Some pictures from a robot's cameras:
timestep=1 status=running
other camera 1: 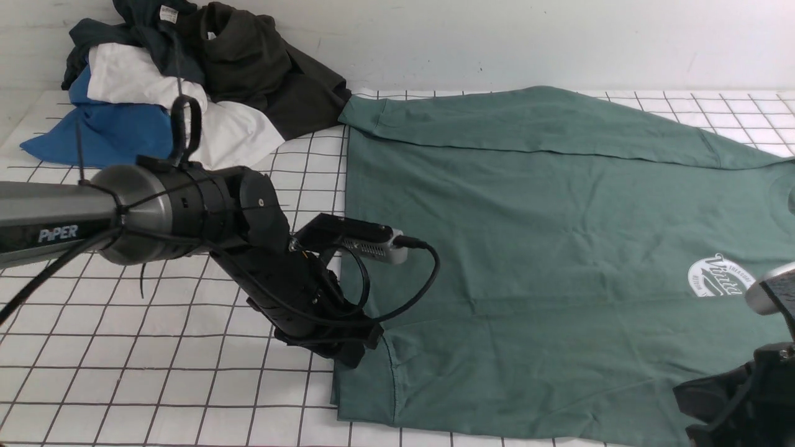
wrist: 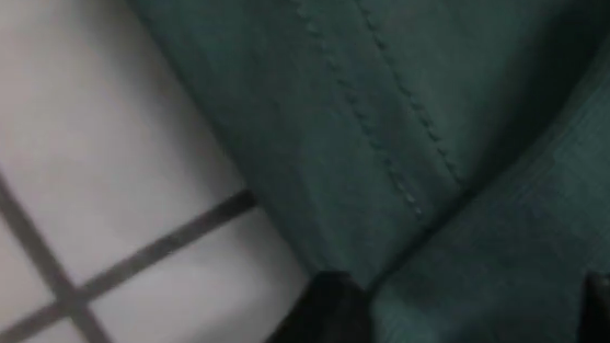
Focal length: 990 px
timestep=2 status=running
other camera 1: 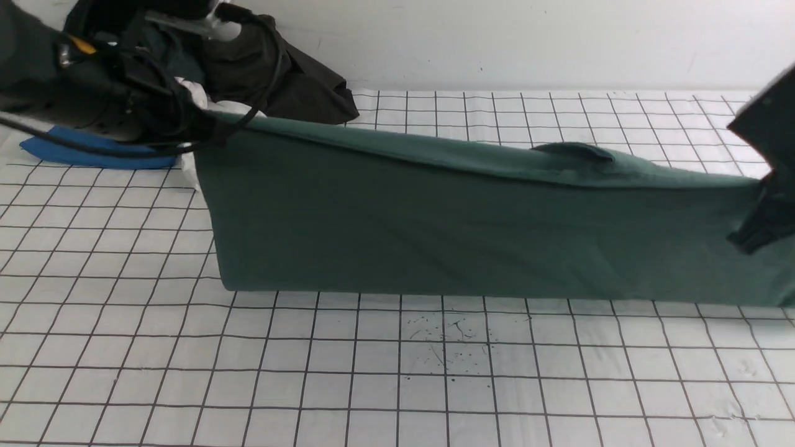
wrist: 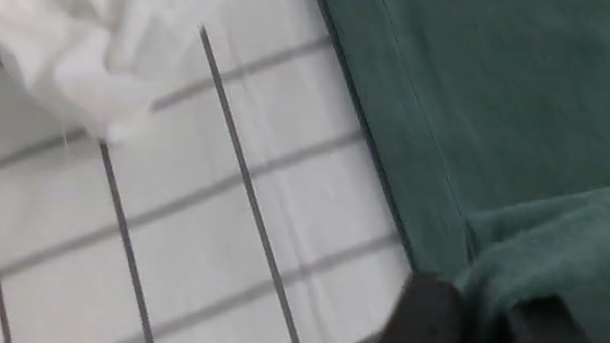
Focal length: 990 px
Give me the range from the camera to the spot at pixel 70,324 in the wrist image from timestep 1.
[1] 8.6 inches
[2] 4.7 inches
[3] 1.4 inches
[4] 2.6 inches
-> 2
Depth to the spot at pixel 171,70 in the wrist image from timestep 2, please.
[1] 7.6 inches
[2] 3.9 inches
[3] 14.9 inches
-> 3
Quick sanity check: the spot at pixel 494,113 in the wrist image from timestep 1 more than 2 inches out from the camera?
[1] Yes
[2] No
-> 1
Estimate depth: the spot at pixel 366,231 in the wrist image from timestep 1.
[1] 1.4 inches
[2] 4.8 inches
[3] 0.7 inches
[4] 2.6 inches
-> 2
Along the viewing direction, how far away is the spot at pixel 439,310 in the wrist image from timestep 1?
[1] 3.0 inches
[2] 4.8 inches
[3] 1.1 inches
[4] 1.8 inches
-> 2
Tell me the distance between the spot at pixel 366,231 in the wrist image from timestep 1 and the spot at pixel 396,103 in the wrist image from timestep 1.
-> 0.6 inches.
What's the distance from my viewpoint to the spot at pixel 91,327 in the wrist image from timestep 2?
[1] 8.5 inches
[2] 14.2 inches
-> 2
